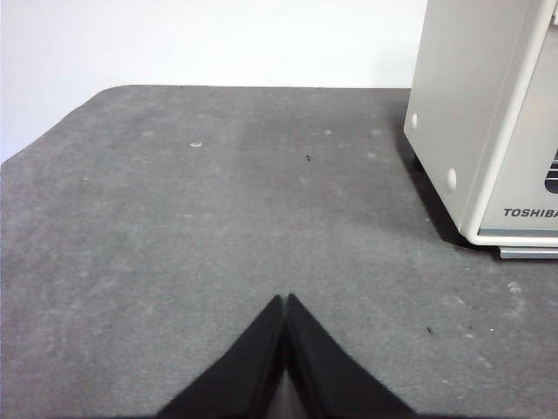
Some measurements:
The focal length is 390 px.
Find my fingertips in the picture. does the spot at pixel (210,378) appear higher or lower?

Lower.

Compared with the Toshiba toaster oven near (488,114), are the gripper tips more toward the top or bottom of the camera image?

Bottom.

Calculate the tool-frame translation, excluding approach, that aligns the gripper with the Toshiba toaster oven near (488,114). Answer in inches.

Right 5.2 inches, up 1.5 inches.

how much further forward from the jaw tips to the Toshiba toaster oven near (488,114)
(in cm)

16.1 centimetres.

